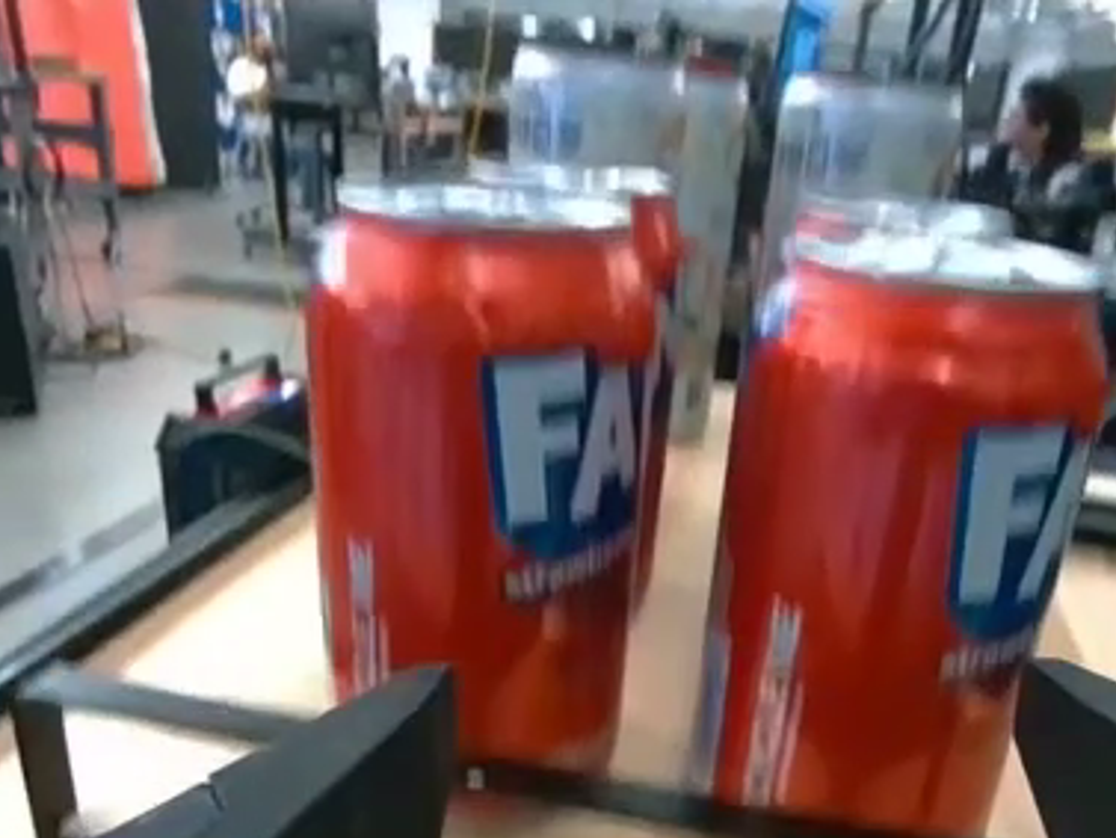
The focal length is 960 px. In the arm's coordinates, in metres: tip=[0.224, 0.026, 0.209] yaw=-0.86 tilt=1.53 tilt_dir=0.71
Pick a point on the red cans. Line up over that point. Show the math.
Red cans: pixel (895, 534)
Spot straight below the gripper: below the image
Offset right in the image ~ 0.027 m
Offset up in the image ~ 0.051 m
Image right, in the arm's axes = (cos(yaw), sin(yaw)) = (cos(-0.86), sin(-0.86)) = (0.652, -0.758)
Image up, in the arm's axes = (-sin(yaw), cos(yaw)) = (0.758, 0.652)
Move = offset right * image right + offset up * image up = 0.027 * (0.652, -0.758) + 0.051 * (0.758, 0.652) = (0.056, 0.013) m
New position = tip + move = (0.224, 0.026) + (0.056, 0.013) = (0.280, 0.039) m
Distance to move = sqrt(0.056**2 + 0.013**2) = 0.057 m
Lined up before moving (within 0.02 m)? 0.057 >= 0.02, so no
